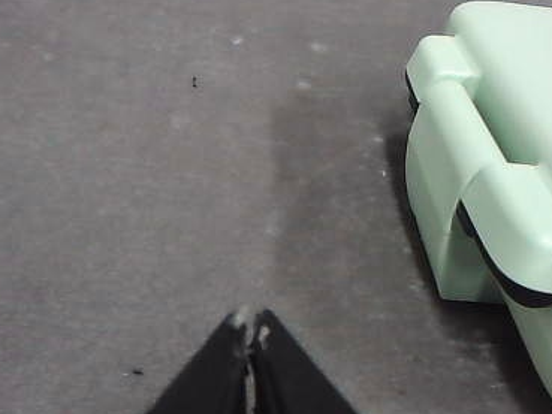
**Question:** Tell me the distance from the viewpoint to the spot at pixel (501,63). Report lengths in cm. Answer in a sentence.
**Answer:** The estimated depth of the spot at pixel (501,63) from the camera is 31.3 cm.

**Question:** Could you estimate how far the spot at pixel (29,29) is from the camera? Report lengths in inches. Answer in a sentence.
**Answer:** The spot at pixel (29,29) is at a depth of 19.2 in.

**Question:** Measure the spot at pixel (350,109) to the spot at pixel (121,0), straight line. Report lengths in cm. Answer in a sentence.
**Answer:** In the real scene, the spot at pixel (350,109) and the spot at pixel (121,0) are separated by 23.4 cm, point to point.

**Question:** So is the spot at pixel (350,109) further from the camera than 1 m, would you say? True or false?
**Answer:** false

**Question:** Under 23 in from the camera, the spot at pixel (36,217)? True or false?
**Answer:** true

